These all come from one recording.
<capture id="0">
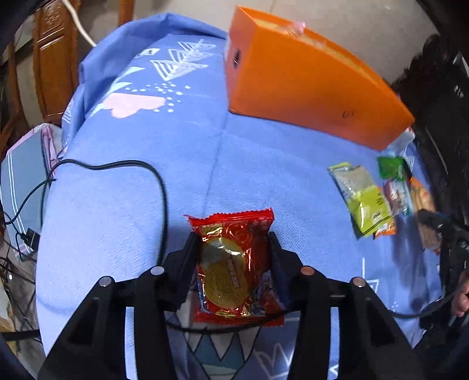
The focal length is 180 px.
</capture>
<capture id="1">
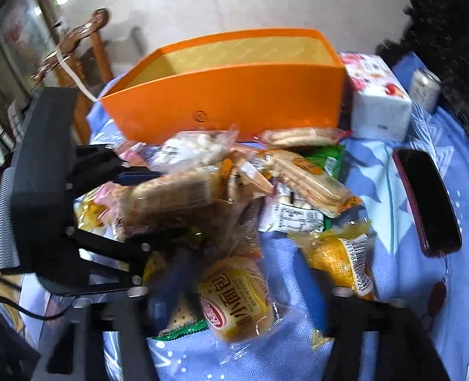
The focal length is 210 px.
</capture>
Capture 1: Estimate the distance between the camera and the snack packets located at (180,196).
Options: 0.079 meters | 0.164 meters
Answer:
0.164 meters
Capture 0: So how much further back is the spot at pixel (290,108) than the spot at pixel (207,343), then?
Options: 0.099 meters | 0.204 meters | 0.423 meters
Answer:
0.099 meters
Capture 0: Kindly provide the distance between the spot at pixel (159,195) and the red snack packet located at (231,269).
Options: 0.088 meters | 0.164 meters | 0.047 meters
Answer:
0.088 meters
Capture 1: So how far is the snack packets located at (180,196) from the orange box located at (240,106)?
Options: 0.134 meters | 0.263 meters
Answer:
0.134 meters
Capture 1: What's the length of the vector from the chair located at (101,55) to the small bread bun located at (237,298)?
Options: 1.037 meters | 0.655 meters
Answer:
0.655 meters
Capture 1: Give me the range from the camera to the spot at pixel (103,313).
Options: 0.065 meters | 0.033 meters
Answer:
0.065 meters
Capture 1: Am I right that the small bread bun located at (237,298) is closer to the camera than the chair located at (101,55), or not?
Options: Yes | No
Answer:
Yes
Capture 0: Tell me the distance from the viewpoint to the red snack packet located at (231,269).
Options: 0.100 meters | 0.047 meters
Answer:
0.100 meters
